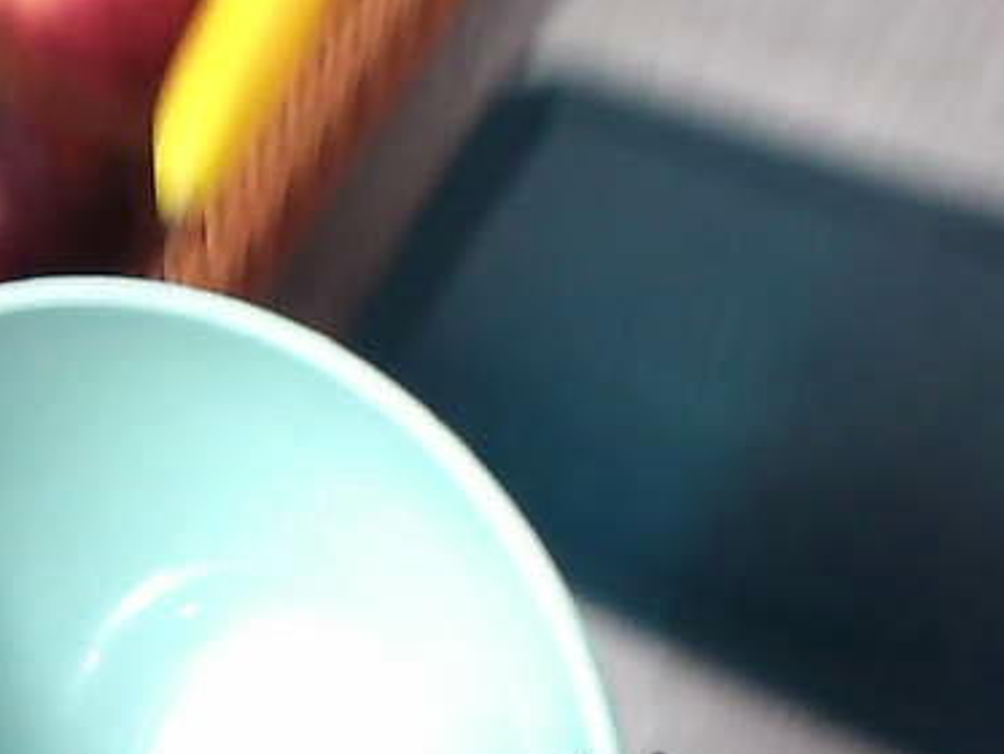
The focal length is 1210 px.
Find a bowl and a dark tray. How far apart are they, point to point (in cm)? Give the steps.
Bowl: pixel (168, 666), depth ≈ 17.0 cm
Dark tray: pixel (962, 469), depth ≈ 33.1 cm
Gap across the image ≈ 16.0 cm
Depth gap = 33.1 - 17.0 = 16.1 cm
Straight-line distance = √(gap across the image² + depth gap²) = √(16.0² + 16.1²) = 22.7 cm
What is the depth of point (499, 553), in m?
0.123
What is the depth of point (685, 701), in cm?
32.8
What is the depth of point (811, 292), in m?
0.356
